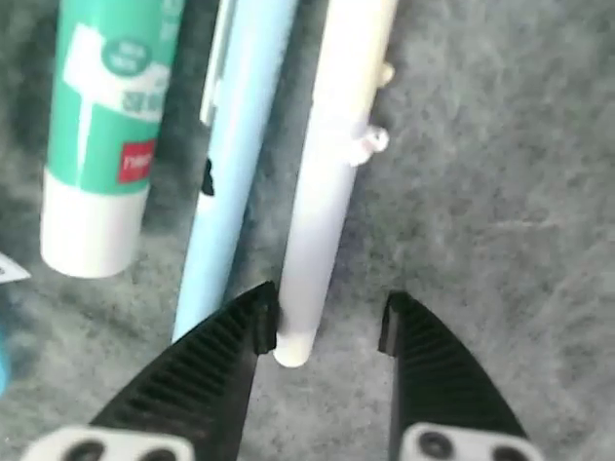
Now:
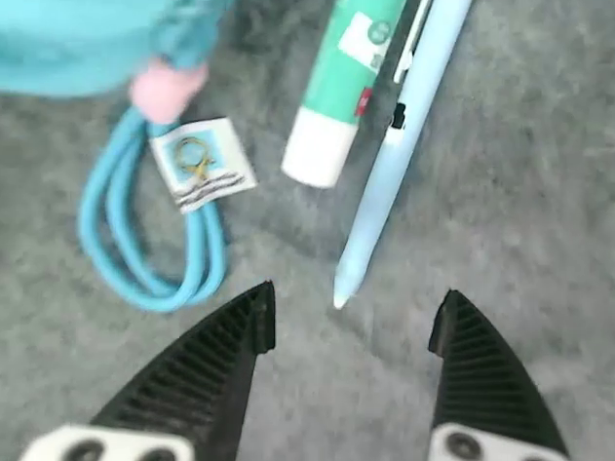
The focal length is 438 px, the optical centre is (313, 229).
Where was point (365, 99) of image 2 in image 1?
[136, 158]
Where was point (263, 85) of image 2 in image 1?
[17, 122]
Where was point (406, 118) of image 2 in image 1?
[217, 181]
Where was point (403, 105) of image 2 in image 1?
[209, 162]
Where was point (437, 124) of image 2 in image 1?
[280, 181]
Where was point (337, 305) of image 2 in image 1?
hidden
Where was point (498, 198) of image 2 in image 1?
[379, 279]
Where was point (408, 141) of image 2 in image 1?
[225, 212]
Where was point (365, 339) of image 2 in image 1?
hidden
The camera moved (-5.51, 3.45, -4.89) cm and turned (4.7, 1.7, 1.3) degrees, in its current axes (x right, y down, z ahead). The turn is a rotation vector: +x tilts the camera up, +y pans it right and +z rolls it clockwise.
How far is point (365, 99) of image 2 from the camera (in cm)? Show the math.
In image 1: (136, 158)
Lens distortion: small
With the camera's turn undone = (136, 158) rotated by (-4.7, -1.7, -1.3) degrees = (121, 198)
Shift in x = 121 − 365 = -244 px
Pixels from centre = 121 − 313 = -192 px
Depth = (focal length × move right − pixels from centre × move ahead) / shift = (438 × (-5.51) − (-192) × (-4.89)) / (-244) = (-2413.38 − 938.88) / (-244) = -3352.26 / (-244) = 13.7 cm
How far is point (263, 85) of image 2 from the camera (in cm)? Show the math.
In image 1: (17, 122)
Lens distortion: small
With the camera's turn undone = (17, 122) rotated by (-4.7, -1.7, -1.3) degrees = (1, 164)
Shift in x = 1 − 263 = -262 px
Pixels from centre = 1 − 313 = -312 px
Depth = (focal length × move right − pixels from centre × move ahead) / shift = (438 × (-5.51) − (-312) × (-4.89)) / (-262) = (-2413.38 − 1525.68) / (-262) = -3939.06 / (-262) = 15.0 cm
